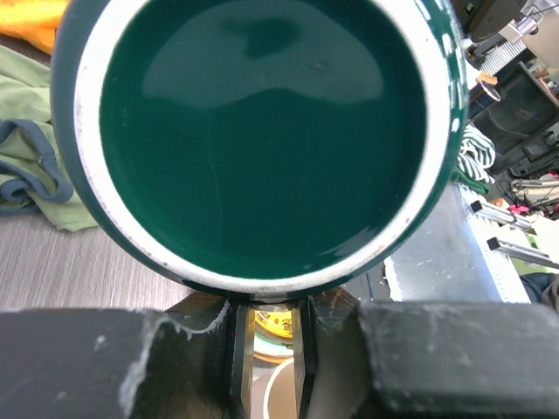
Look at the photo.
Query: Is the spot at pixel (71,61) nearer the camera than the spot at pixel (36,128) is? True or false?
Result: true
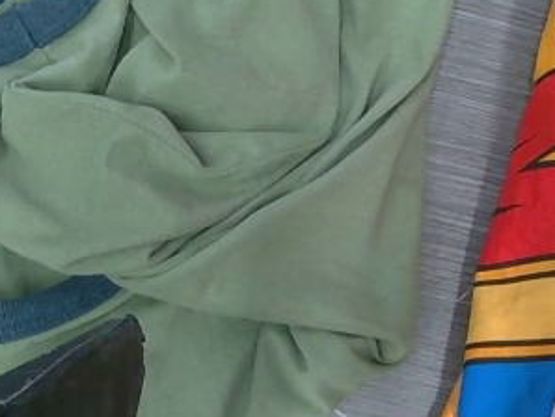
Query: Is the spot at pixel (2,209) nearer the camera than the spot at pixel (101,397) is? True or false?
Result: false
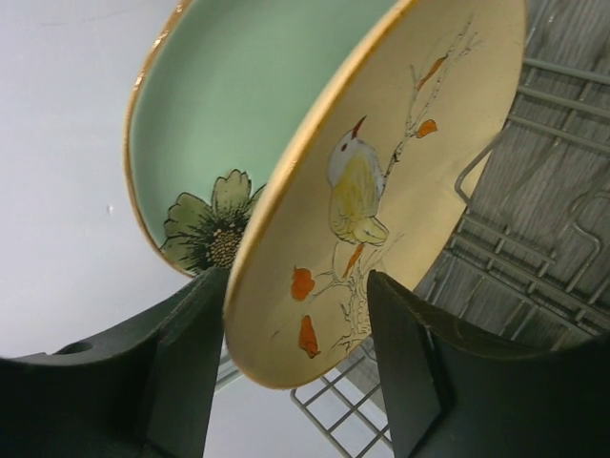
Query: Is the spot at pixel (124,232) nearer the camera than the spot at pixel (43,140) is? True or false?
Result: false
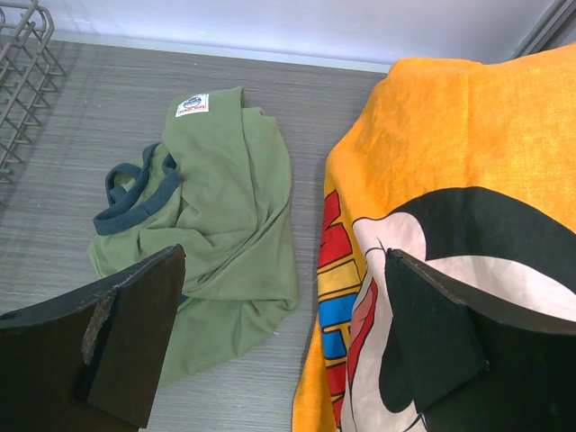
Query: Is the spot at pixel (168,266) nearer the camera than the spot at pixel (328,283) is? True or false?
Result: true
